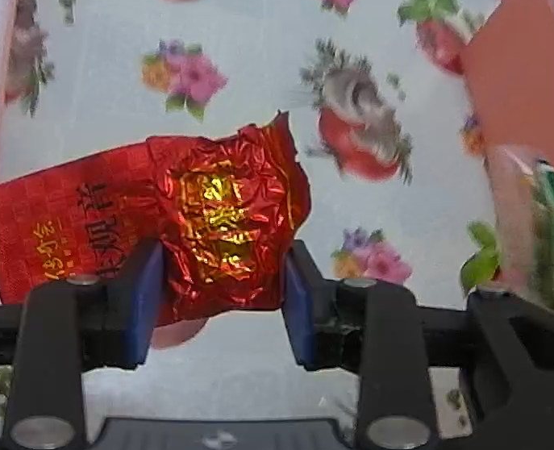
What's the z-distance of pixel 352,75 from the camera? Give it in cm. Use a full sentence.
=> In camera coordinates, pixel 352,75 has a depth of 44.8 cm.
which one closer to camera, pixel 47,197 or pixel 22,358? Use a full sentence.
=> Of pixel 47,197 and pixel 22,358, the shallower in depth is pixel 22,358.
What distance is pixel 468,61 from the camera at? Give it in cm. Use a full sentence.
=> From the viewpoint of this photo, pixel 468,61 is 50.4 cm away.
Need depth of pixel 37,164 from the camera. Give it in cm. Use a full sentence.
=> The scene depth at pixel 37,164 is 31.1 cm.
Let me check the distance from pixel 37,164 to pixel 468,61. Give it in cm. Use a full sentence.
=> The estimated distance from pixel 468,61 to pixel 37,164 is 37.5 cm.
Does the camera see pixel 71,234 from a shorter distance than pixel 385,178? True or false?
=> True.
